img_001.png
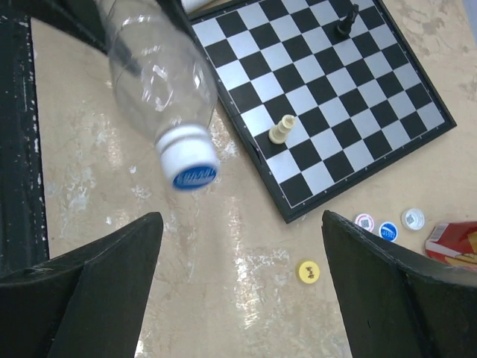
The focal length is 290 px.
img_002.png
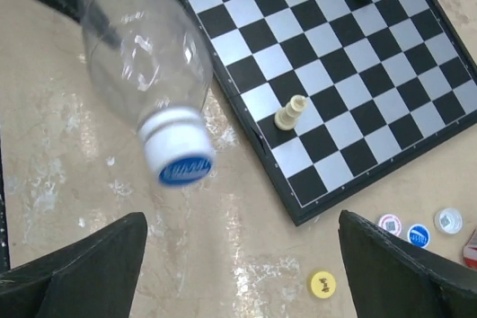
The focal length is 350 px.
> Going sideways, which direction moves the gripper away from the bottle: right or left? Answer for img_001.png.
Right.
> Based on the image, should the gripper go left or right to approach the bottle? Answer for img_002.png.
Left.
